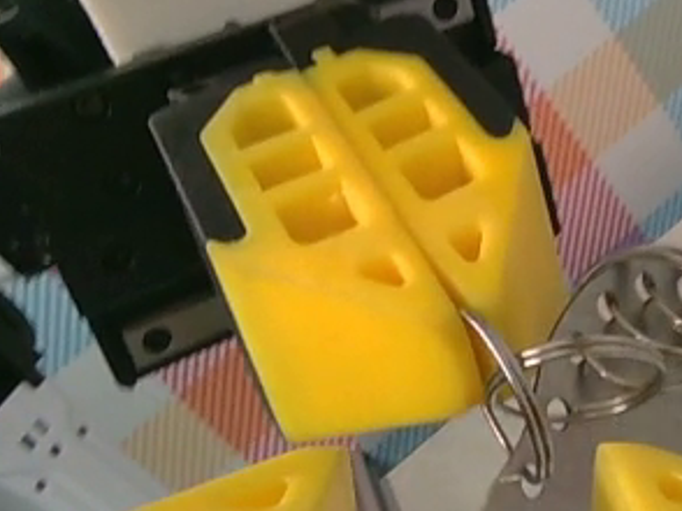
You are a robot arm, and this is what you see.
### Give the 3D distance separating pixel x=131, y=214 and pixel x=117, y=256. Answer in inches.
0.4

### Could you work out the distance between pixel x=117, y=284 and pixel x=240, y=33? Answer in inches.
2.1

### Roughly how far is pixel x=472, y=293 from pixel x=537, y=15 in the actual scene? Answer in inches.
29.1

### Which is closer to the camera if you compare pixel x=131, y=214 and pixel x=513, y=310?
pixel x=513, y=310

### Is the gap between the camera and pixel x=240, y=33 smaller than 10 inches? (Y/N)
Y.

